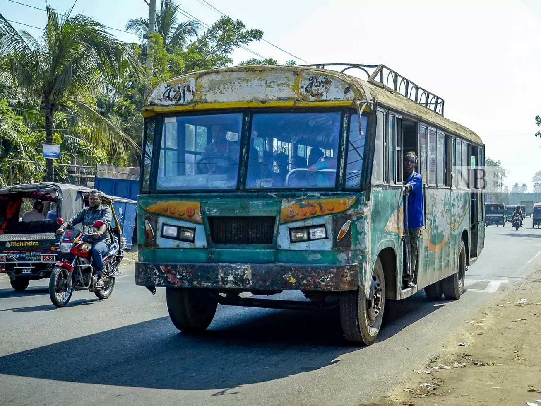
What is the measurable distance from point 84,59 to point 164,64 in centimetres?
697

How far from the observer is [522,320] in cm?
1026

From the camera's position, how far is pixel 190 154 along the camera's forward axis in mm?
7898

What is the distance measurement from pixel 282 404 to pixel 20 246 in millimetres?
9114

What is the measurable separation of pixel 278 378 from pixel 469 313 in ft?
17.7

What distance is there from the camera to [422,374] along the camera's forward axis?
22.0 feet

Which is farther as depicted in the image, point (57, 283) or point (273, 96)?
point (57, 283)

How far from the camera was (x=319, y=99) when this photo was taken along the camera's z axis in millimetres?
7442

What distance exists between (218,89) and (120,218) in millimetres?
14770

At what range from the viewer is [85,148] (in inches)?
1136

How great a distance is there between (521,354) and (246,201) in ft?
10.9

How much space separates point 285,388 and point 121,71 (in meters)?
16.7

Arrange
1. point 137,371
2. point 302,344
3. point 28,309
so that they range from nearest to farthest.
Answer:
point 137,371 → point 302,344 → point 28,309

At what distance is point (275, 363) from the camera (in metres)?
7.02

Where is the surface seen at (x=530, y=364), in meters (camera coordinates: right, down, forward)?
(2.54, 1.58, 7.21)

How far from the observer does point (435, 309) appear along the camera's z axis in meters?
11.4

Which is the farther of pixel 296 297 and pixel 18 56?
pixel 18 56

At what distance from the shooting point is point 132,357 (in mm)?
7199

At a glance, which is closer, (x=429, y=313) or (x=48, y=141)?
(x=429, y=313)

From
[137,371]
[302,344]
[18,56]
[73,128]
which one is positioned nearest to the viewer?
[137,371]

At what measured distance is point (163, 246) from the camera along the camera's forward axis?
7.77 m

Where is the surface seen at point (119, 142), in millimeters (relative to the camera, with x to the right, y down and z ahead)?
(-4764, -1900, 23426)

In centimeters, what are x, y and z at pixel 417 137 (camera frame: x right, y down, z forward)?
(192, -85, 962)
